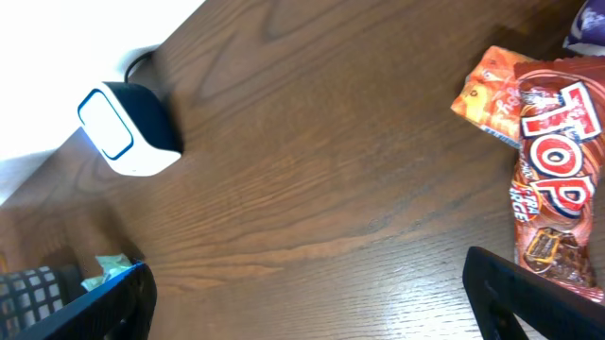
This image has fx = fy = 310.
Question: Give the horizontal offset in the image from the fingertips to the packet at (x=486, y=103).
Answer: Close to 13.5 cm right.

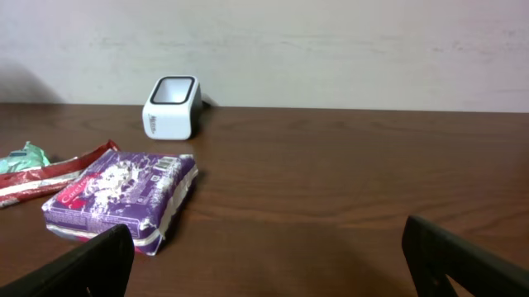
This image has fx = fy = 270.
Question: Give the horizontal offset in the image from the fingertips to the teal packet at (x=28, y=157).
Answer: Close to 33.2 cm left.

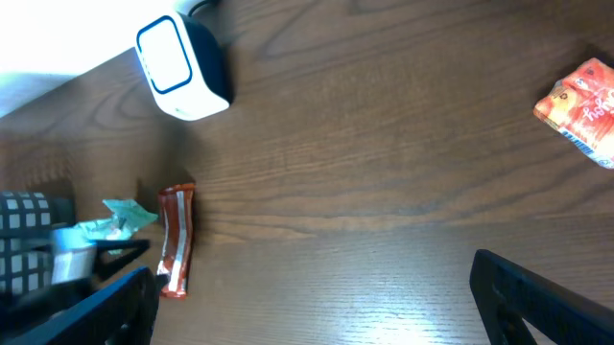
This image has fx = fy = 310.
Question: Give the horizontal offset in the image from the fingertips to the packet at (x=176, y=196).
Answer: Close to 19.3 cm left.

